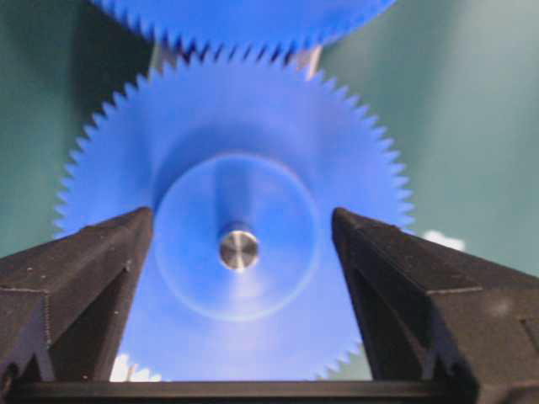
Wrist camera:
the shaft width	12 mm
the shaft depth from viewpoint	161 mm
